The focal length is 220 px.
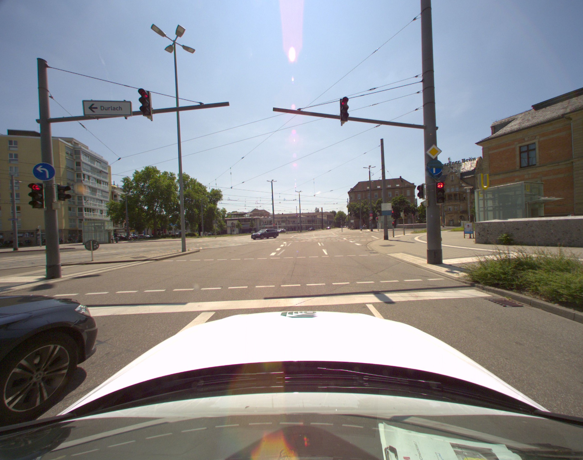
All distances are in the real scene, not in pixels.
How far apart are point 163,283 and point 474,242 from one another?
1700cm

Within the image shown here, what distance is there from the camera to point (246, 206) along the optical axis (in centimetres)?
3593

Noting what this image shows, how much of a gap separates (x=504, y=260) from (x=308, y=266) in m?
5.76

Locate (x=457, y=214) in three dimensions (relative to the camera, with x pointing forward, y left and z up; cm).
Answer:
(7759, -5765, 503)

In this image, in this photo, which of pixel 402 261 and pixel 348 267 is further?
pixel 402 261

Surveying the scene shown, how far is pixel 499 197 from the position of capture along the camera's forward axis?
1869 cm

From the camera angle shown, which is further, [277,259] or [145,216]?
[145,216]

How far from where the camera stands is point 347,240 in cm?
2344

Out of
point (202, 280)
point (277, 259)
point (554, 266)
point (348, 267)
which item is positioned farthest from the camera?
point (277, 259)

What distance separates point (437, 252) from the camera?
11.2 m

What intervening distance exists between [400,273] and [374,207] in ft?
251

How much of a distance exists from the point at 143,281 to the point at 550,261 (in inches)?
425

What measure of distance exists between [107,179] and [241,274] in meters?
81.6

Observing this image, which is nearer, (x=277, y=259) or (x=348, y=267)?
(x=348, y=267)

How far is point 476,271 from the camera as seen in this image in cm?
541

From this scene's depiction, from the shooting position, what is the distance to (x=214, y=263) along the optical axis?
33.1 ft

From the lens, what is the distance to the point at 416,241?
58.0 ft

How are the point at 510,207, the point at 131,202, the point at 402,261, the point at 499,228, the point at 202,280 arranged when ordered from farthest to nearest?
the point at 131,202 > the point at 510,207 > the point at 499,228 > the point at 402,261 > the point at 202,280

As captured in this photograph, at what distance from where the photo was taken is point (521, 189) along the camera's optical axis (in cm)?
1736

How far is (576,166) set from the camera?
20117 millimetres

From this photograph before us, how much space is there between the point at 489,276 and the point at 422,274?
177 centimetres

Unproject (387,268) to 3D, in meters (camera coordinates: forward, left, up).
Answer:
(7.98, -3.37, -1.44)

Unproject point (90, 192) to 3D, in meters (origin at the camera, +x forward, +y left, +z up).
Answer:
(55.10, 51.90, 9.14)
